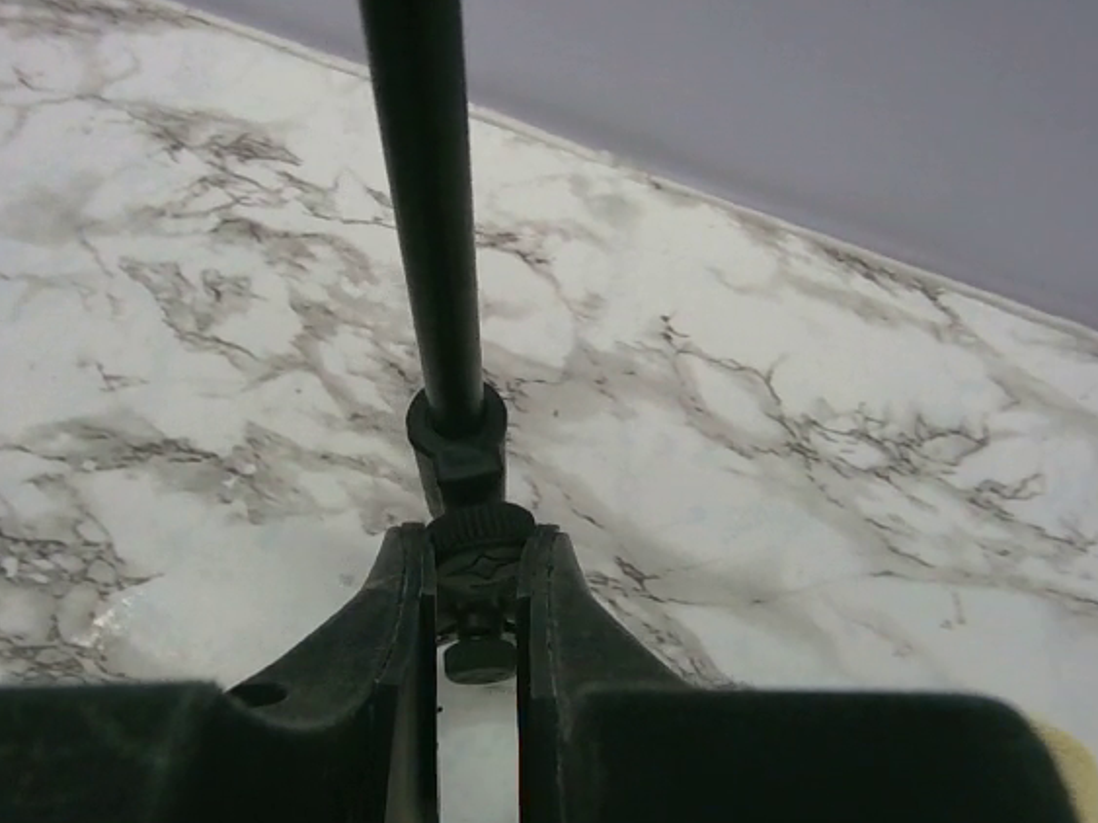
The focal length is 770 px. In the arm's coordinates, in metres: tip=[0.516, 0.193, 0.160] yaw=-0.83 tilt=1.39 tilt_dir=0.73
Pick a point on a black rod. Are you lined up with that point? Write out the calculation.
Black rod: pixel (412, 16)
Spot straight below the gripper: (488, 552)
Offset right in the image ≈ -0.006 m
Offset up in the image ≈ 0.014 m
Image right, in the arm's axes = (cos(yaw), sin(yaw)) = (cos(-0.83), sin(-0.83)) = (0.675, -0.738)
Image up, in the arm's axes = (-sin(yaw), cos(yaw)) = (0.738, 0.675)
Move = offset right * image right + offset up * image up = -0.006 * (0.675, -0.738) + 0.014 * (0.738, 0.675) = (0.006, 0.014) m
Goal = tip + move = (0.516, 0.193) + (0.006, 0.014) = (0.522, 0.207) m
Distance to move = sqrt(0.006^2 + 0.014^2) = 0.015 m
Lined up (within 0.02 m)? 0.015 < 0.02, so yes
